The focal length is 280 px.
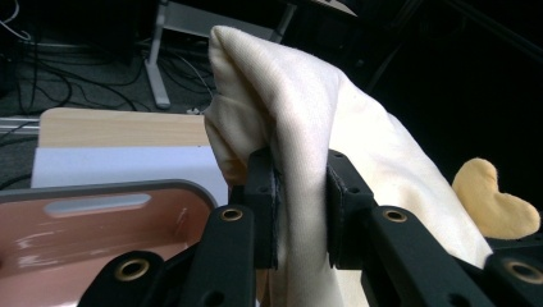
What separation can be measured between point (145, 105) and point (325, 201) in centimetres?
149.6

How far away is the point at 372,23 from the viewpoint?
139.4cm

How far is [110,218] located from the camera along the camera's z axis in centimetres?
27.0

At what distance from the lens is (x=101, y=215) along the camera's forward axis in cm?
26.3

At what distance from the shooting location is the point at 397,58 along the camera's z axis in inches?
61.28

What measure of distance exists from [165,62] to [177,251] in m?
1.637

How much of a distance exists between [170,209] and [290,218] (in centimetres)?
24.0

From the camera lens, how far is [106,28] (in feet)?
4.229

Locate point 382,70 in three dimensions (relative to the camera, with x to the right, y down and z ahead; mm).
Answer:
(641, -470, 1581)

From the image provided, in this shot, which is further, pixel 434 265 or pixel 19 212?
pixel 19 212

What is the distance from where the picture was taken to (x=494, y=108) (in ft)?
3.925

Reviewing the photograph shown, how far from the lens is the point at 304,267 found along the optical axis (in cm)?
8.3

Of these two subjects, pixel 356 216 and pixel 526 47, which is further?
pixel 526 47

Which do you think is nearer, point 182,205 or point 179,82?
point 182,205

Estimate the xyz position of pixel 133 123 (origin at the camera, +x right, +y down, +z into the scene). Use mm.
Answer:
(-220, -48, 446)

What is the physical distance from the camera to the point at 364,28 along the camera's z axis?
1392mm

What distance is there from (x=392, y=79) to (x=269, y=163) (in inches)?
68.77
